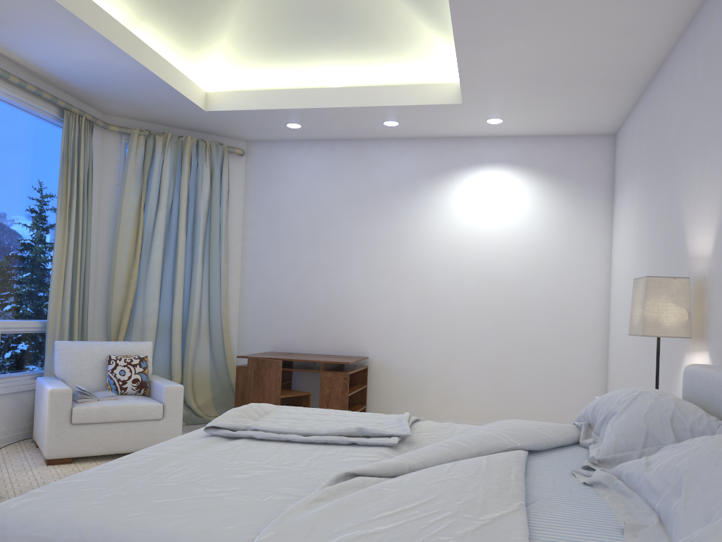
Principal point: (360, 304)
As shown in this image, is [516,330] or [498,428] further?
[516,330]

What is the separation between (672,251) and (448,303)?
2.20 m

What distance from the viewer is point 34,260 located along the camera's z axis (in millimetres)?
4463

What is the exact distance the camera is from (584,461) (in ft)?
6.36

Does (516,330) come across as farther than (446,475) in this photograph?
Yes

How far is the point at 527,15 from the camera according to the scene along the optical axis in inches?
124

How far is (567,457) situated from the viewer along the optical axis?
210cm

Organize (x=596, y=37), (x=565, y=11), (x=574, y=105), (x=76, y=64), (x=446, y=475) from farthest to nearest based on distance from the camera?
(x=574, y=105) > (x=76, y=64) > (x=596, y=37) > (x=565, y=11) > (x=446, y=475)

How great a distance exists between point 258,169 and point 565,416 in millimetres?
3410

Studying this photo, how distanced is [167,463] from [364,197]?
4.02 meters

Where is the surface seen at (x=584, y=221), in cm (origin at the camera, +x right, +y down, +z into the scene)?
(182, -67, 508)

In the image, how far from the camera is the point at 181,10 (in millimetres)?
4101

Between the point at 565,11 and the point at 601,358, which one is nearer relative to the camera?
the point at 565,11

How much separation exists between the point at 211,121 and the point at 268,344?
77.3 inches

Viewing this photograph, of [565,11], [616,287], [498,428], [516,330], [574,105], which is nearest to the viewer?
[498,428]

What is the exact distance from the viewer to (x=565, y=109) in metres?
4.50

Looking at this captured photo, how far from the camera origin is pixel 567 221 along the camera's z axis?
511 cm

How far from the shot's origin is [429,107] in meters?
4.59

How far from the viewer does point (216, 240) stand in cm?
543

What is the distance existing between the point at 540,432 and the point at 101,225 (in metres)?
4.09

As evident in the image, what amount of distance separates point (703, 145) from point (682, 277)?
25.2 inches

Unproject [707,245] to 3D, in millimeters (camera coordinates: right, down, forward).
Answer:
(1539, -263, 2773)

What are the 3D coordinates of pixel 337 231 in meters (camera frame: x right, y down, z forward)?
(-0.21, -0.65, 5.51)
